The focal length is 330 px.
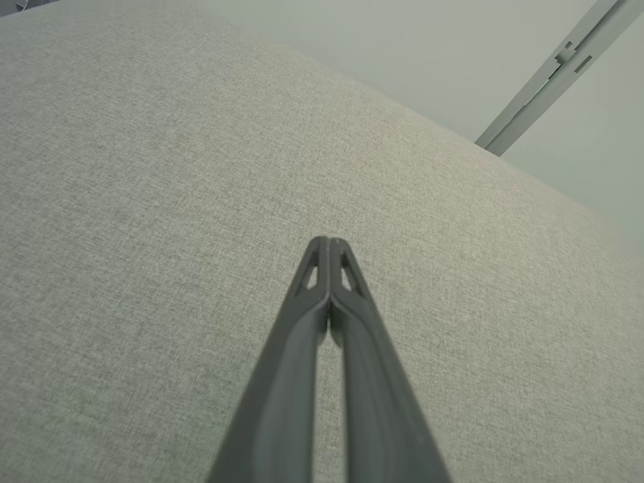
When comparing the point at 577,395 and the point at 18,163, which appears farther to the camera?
the point at 577,395

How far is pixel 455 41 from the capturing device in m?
0.580

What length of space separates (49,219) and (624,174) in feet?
3.148

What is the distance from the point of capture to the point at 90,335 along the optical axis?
0.134m

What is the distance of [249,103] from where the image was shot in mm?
259

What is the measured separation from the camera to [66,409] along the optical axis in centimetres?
12.0

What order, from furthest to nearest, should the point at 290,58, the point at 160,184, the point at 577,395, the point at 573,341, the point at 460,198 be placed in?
the point at 290,58 → the point at 460,198 → the point at 573,341 → the point at 577,395 → the point at 160,184

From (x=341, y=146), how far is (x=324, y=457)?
0.214 metres

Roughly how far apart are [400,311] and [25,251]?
0.191m

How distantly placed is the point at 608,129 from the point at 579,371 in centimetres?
65.4

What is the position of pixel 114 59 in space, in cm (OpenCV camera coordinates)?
(-15.8, -13.9, 23.6)

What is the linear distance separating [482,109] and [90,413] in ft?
2.482

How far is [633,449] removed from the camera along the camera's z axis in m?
0.203

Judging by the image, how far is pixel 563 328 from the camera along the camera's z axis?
0.785ft

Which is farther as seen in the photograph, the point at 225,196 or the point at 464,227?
the point at 464,227

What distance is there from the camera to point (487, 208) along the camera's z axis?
0.974 feet

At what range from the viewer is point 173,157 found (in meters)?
0.197

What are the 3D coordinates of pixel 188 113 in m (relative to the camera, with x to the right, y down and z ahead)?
(-0.094, -0.091, 0.226)

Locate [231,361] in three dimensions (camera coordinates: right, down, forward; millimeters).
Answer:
(-41, 54, 149)

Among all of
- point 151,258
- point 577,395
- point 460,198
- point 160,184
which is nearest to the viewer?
point 151,258

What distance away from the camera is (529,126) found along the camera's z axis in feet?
2.176

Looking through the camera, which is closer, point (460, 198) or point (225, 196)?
point (225, 196)

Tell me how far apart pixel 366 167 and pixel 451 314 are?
0.421 feet
